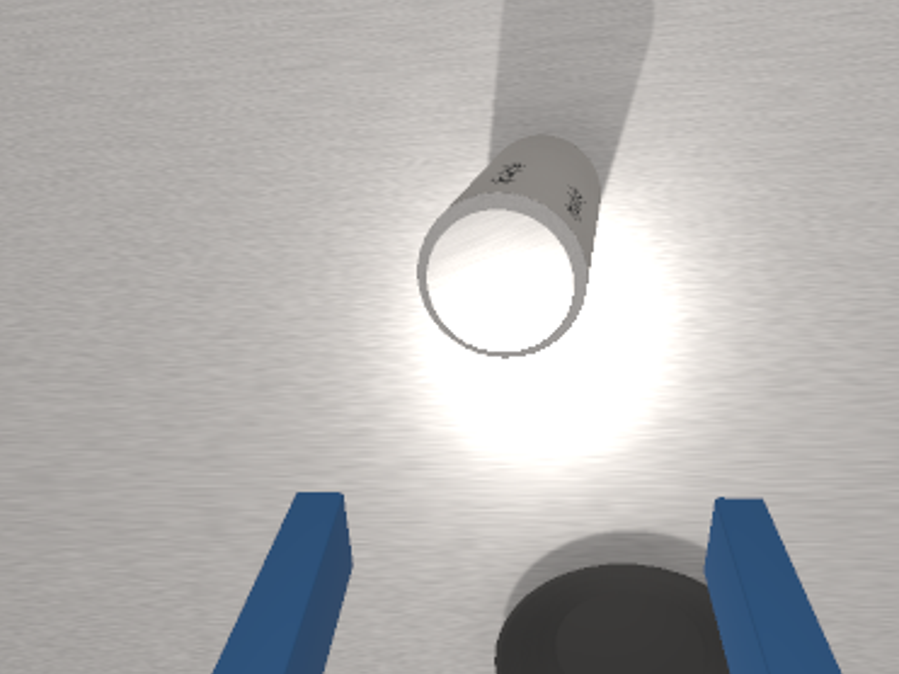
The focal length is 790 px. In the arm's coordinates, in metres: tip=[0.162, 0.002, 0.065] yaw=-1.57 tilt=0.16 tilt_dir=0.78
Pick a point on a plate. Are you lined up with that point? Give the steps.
Plate: at (621, 667)
Going straight down, the gripper lands at: (568, 324)
Error right in the image ~ 0.029 m
Error up in the image ~ -0.260 m
Image right, in the arm's axes = (cos(yaw), sin(yaw)) = (cos(-1.57), sin(-1.57)) = (0.001, -1.000)
Image up, in the arm's axes = (-sin(yaw), cos(yaw)) = (1.000, 0.001)
Move = error right * image right + error up * image up = 0.029 * (0.001, -1.000) + (-0.260) * (1.000, 0.001) = (-0.260, -0.029) m
Target = tip + move = (0.162, 0.002) + (-0.260, -0.029) = (-0.098, -0.027) m
Distance to move = sqrt((-0.260)**2 + (-0.029)**2) = 0.262 m
Lined up (within 0.02 m)? 0.262 >= 0.02, so no
